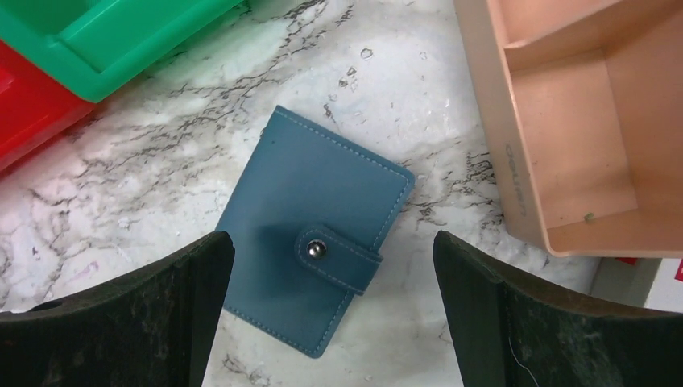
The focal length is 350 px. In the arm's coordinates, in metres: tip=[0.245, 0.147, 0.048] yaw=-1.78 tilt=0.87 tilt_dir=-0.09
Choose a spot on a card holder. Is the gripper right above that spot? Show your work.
Card holder: pixel (310, 201)
Spot straight below the gripper: (337, 235)
Error right in the image ≈ -0.013 m
Error up in the image ≈ 0.016 m
Image right, in the arm's axes = (cos(yaw), sin(yaw)) = (cos(-1.78), sin(-1.78)) = (-0.208, -0.978)
Image up, in the arm's axes = (-sin(yaw), cos(yaw)) = (0.978, -0.208)
Move = error right × image right + error up × image up = -0.013 × (-0.208, -0.978) + 0.016 × (0.978, -0.208) = (0.018, 0.009) m
Goal = tip + move = (0.245, 0.147) + (0.018, 0.009) = (0.263, 0.156) m
Length of the move = √(0.018² + 0.009²) = 0.02012 m
Lined up (within 0.02 m)? 0.02012 ≥ 0.02, so no
